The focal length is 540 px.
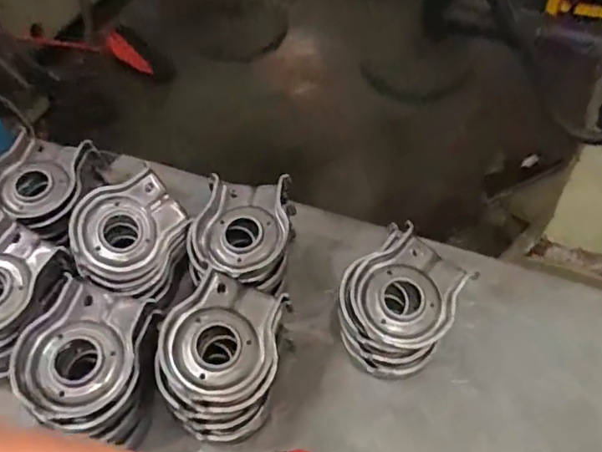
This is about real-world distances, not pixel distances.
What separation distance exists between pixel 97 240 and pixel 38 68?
1.814m

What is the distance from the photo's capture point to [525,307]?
58.9 cm

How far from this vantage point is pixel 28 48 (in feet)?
6.540

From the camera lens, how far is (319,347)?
588 mm

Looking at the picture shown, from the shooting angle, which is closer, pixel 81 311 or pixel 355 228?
pixel 81 311

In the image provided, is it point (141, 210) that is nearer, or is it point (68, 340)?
point (68, 340)

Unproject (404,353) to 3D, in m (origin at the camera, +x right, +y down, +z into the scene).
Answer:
(0.103, 0.128, 0.537)

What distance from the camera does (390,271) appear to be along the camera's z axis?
0.564m

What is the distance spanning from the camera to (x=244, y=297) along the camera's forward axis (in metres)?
0.557

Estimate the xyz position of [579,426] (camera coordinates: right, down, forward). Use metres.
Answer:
(0.270, 0.194, 0.521)

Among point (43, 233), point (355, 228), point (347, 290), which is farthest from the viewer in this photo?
point (355, 228)

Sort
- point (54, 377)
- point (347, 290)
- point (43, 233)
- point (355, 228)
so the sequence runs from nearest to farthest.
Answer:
point (54, 377) → point (347, 290) → point (43, 233) → point (355, 228)

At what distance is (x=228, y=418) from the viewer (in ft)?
1.680

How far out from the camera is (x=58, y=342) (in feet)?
1.653

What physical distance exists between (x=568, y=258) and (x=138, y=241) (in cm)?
52.9

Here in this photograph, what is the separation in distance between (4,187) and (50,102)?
188.6cm

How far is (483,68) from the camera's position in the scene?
63.77 inches

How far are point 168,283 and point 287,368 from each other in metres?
0.175

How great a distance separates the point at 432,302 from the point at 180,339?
251 millimetres

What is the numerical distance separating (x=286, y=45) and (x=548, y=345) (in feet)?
7.606

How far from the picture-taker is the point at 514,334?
0.575 meters

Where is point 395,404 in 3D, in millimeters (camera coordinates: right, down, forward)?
(94, 179, 540)

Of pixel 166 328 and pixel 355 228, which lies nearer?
pixel 166 328
